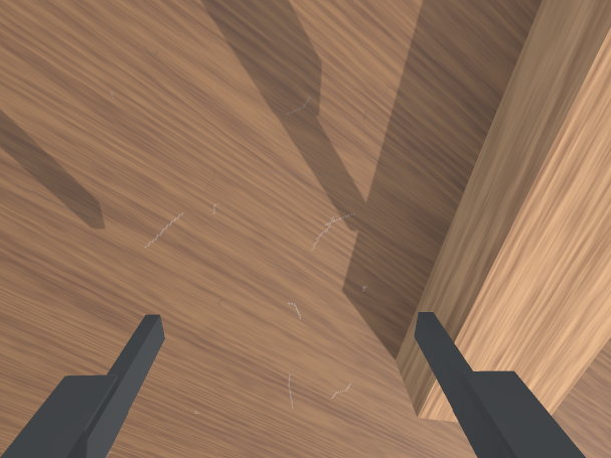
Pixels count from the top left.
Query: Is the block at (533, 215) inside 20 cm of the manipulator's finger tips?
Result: Yep
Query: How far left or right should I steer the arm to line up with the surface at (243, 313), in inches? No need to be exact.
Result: 1 in to the left, more or less.
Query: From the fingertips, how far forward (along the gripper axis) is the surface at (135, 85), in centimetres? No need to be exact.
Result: Estimated 2 cm.
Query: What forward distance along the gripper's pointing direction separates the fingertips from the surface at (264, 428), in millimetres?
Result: Roughly 27 mm ahead of the tips.
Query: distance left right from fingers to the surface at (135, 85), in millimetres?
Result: I'd say 57 mm to the left.
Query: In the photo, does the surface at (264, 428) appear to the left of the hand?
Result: Yep
